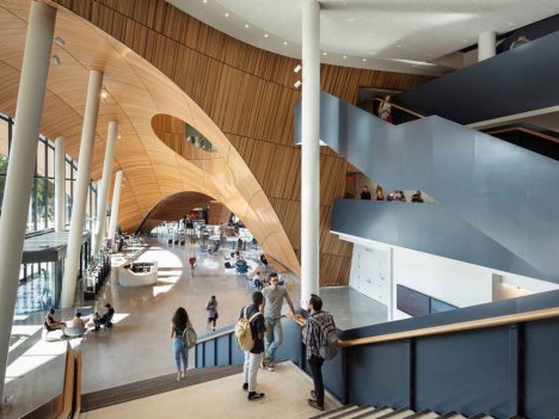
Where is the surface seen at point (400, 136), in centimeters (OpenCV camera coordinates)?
(238, -143, 859)

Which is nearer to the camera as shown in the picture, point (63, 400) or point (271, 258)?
point (63, 400)

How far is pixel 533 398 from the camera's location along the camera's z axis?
10.7 feet

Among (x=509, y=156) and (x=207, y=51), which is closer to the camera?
(x=509, y=156)

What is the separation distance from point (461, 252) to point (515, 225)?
194 cm

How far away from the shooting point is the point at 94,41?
33.2 feet

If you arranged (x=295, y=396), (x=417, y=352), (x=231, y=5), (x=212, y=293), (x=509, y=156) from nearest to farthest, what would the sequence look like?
1. (x=417, y=352)
2. (x=295, y=396)
3. (x=509, y=156)
4. (x=231, y=5)
5. (x=212, y=293)

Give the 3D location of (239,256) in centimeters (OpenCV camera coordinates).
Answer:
(-221, 255, 2346)

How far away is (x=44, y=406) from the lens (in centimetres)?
645

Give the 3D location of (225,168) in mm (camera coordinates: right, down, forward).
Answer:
(-2216, -1646, 17347)

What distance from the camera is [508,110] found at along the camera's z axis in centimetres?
913

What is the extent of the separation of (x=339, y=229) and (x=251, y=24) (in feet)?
21.5

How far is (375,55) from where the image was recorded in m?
13.5

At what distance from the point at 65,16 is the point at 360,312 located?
35.4ft

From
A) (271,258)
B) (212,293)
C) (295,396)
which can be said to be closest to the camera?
(295,396)

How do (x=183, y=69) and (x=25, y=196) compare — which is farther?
(x=183, y=69)

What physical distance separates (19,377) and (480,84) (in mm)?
11573

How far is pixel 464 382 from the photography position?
3762mm

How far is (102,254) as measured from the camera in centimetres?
2014

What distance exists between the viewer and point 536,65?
8318 millimetres

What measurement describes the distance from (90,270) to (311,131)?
37.3 feet

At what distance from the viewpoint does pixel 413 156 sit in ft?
26.9

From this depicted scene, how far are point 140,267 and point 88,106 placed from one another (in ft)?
26.8
